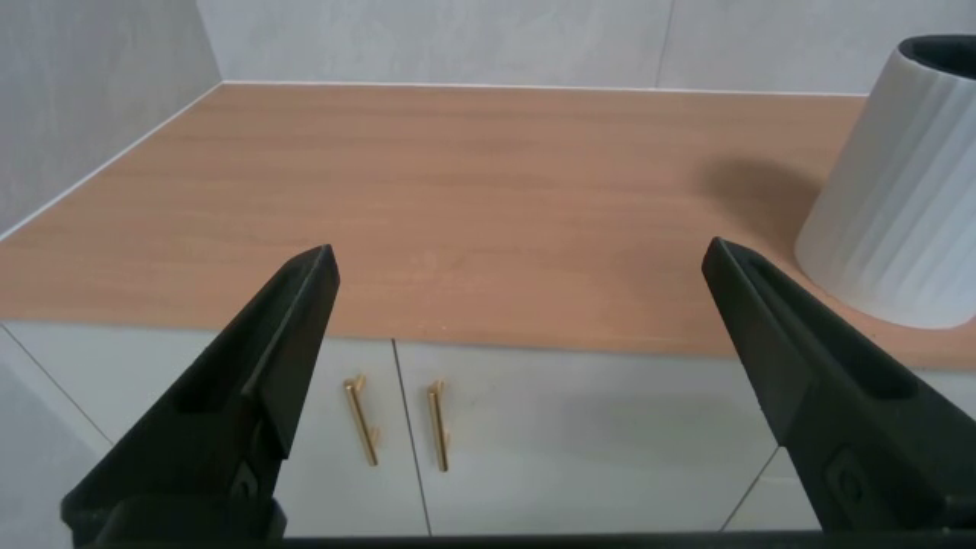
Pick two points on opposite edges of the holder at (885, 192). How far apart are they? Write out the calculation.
Physical size ≈ 21.1 cm
Endpoints: (885, 64), (885, 319)
Size in pixels = 319 - 64 = 255 px
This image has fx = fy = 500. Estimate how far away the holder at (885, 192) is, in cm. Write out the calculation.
Depth = focal length * physical size / size in pixels = 500 * 21.1 / 255 = 41.4 cm
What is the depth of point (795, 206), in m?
0.576
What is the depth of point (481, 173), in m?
0.635
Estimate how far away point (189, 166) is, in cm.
65.1
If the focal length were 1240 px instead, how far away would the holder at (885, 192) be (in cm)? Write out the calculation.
Depth = focal length * physical size / size in pixels = 1240 * 21.1 / 255 = 102.6 cm
